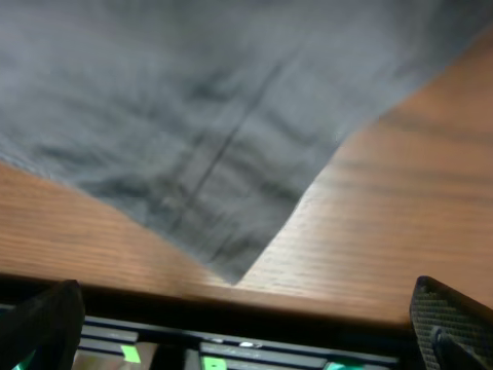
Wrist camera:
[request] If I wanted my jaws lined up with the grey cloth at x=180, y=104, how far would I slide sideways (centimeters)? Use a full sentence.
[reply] Measured sideways from the fingers, the position of the grey cloth is 3 centimeters to the left.
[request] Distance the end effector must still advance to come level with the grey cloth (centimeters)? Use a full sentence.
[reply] The fingertips would come level with the grey cloth after a forward move of 7 centimeters.
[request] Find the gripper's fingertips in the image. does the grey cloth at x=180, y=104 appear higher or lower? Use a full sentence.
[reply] In the image, the grey cloth at x=180, y=104 appears higher than the gripper's fingertips.
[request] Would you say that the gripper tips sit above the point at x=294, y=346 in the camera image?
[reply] Yes.
